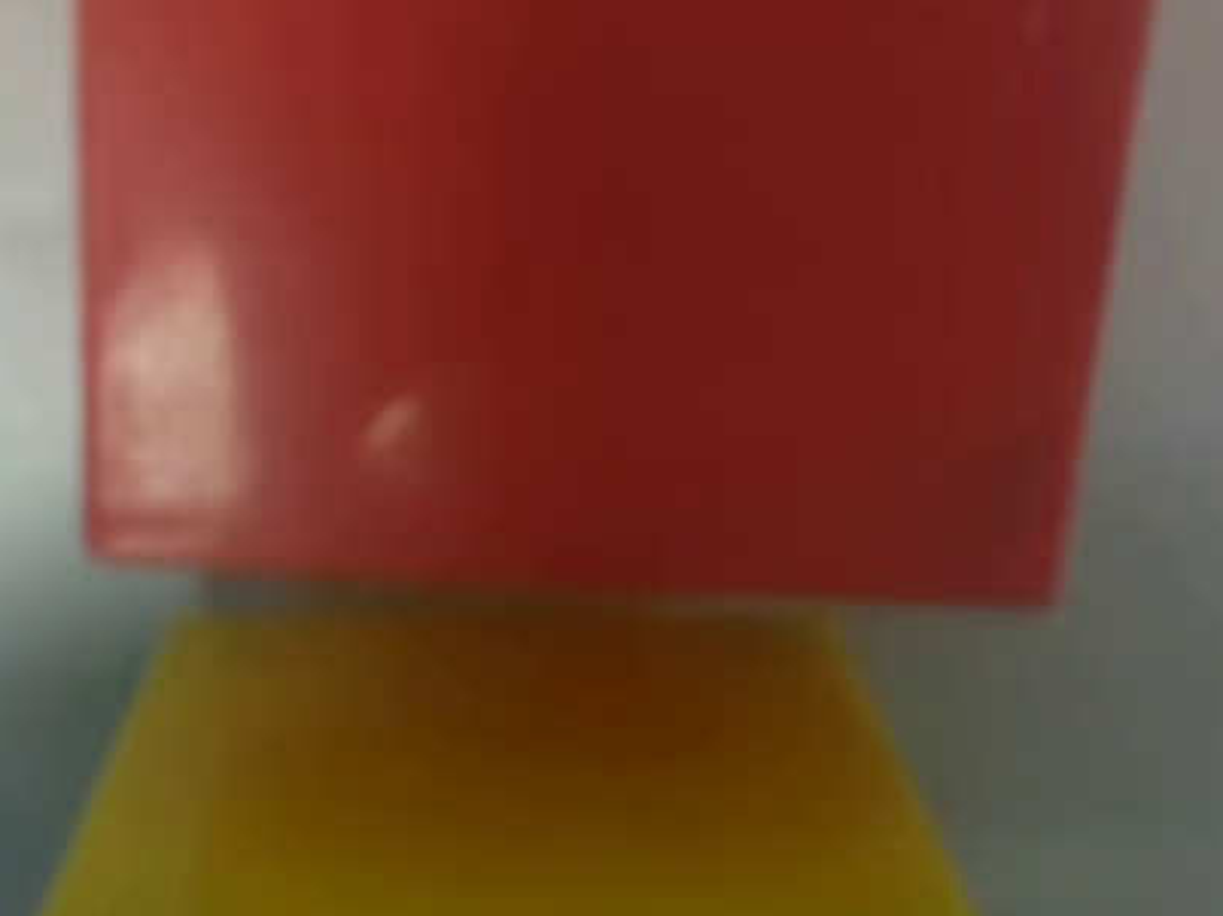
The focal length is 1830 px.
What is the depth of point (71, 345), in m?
0.118
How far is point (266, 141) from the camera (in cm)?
7.3
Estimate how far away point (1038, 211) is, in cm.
7.3
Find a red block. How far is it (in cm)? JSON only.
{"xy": [594, 232], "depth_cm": 7.4}
